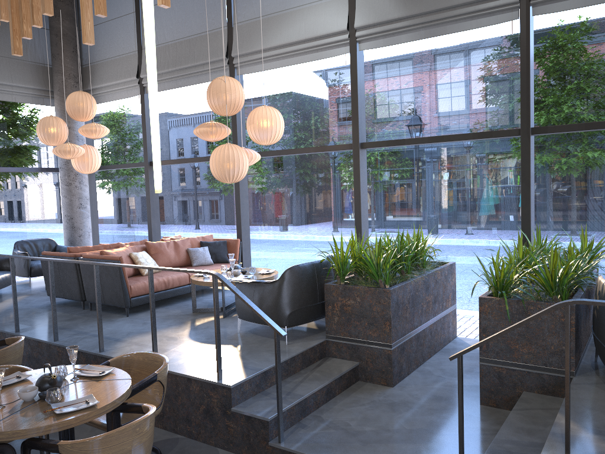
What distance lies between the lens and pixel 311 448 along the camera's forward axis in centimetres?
370

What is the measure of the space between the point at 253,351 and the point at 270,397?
684 millimetres

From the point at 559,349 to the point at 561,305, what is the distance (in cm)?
147

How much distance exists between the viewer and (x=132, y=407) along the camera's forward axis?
10.7 feet

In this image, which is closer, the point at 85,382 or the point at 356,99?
the point at 85,382

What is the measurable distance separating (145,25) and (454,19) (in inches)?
173

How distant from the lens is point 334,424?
13.3ft

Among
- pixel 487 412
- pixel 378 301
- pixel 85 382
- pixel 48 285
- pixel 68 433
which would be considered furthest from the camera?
pixel 48 285

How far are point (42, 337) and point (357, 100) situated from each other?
181 inches

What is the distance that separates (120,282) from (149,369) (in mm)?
2381

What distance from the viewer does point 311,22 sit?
702 centimetres

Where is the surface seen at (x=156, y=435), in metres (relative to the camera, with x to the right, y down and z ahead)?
(-1.22, 1.74, 4.36)

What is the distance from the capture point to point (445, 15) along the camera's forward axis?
600 cm

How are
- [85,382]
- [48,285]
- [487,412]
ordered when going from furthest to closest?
[48,285] → [487,412] → [85,382]

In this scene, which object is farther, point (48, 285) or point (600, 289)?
point (48, 285)

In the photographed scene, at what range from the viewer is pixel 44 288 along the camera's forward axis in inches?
335

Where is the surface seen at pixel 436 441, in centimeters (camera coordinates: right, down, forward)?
(96, 153, 372)

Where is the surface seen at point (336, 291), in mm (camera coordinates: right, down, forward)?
(325, 613, 5007)

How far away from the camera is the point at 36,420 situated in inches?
117

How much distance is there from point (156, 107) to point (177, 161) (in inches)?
247

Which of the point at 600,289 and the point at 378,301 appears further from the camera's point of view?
the point at 378,301

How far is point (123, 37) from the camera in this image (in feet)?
30.3

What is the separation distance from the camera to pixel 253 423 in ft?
12.8
